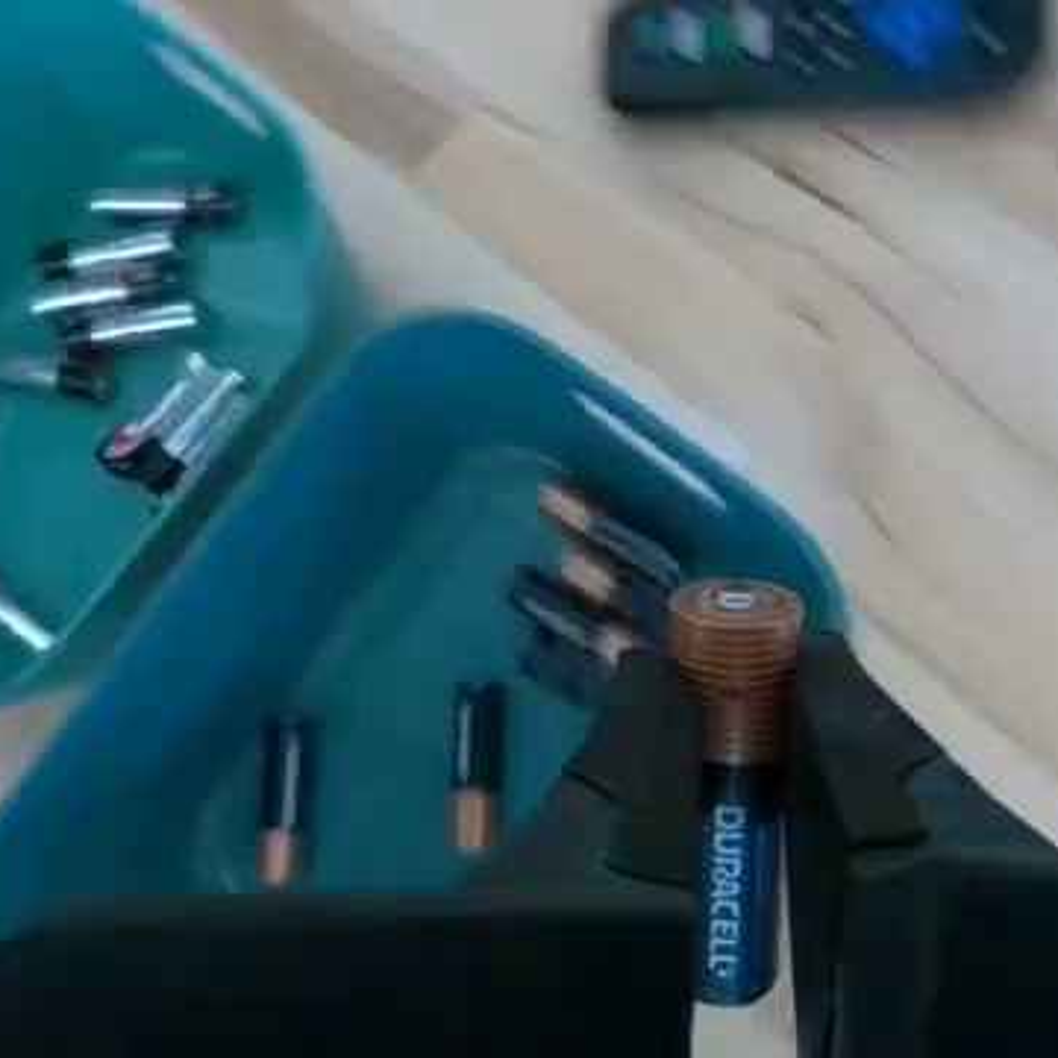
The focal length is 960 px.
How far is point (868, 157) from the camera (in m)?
0.31
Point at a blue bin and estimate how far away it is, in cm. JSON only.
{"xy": [333, 612], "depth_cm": 29.5}
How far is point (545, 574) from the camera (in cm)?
28.9
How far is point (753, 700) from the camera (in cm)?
9.0
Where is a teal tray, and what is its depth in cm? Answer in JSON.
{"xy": [33, 101], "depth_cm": 30.1}
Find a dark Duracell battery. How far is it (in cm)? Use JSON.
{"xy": [477, 695], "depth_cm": 28.6}
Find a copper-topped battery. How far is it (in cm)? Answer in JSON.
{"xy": [733, 615], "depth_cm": 9.4}
